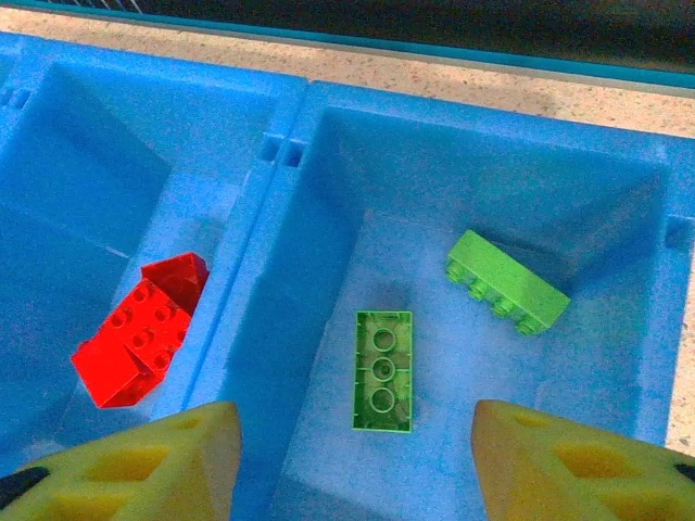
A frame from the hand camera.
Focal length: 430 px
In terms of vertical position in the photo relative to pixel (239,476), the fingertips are further up.
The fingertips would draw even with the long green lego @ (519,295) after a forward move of 12.0 cm.
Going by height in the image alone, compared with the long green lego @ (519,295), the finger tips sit lower.
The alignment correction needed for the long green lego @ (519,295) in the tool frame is 8.5 cm right and 3.8 cm down.
